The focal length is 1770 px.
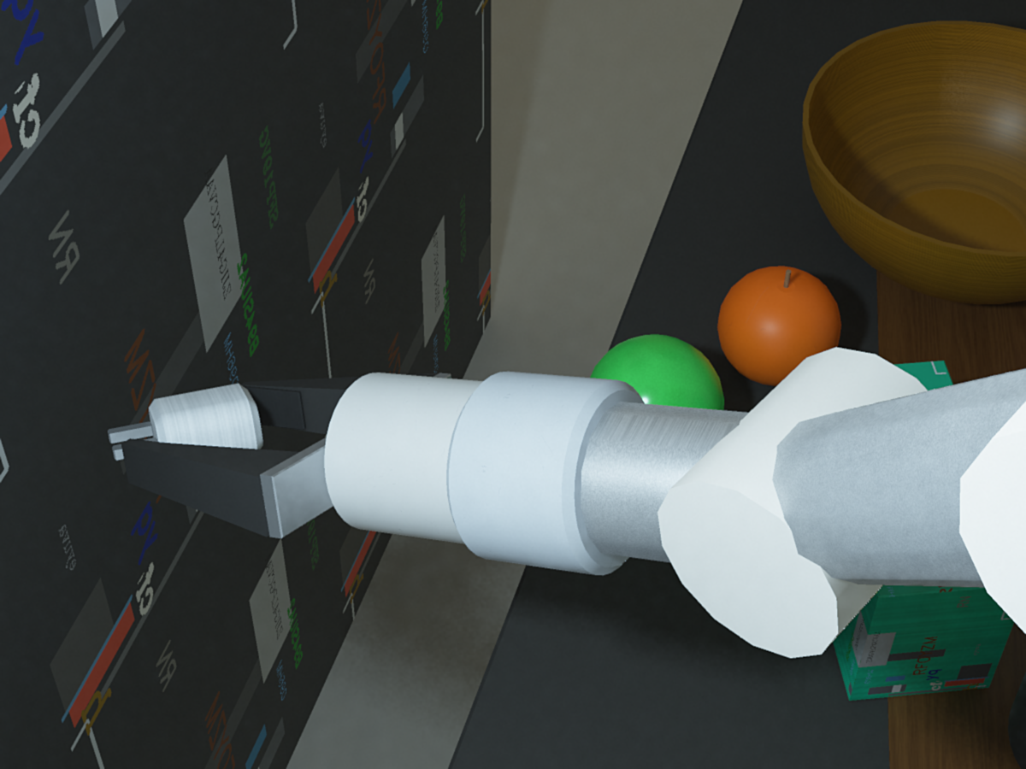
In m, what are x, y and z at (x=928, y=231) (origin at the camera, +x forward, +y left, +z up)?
(0.973, -0.228, 0.084)

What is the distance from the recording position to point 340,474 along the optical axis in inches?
24.53

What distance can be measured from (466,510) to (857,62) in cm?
48.3

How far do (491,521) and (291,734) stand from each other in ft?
2.978

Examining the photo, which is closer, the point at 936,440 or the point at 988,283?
the point at 936,440

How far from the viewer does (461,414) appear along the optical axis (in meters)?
0.597

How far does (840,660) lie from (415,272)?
2.520ft

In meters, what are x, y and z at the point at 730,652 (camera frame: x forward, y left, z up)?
(0.793, -0.097, -0.120)

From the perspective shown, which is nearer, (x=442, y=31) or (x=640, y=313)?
(x=640, y=313)

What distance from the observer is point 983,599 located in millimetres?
728

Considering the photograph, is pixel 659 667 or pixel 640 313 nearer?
pixel 659 667

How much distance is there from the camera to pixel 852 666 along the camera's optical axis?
0.765 meters

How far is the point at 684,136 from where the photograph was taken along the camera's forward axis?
199.7 centimetres

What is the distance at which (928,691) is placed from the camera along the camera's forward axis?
777 millimetres

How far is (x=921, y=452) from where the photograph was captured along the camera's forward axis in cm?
42.4

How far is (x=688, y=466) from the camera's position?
55.7cm

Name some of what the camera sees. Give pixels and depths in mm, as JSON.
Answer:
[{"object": "plug", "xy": [198, 420], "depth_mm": 680}]

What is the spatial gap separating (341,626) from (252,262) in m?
0.502
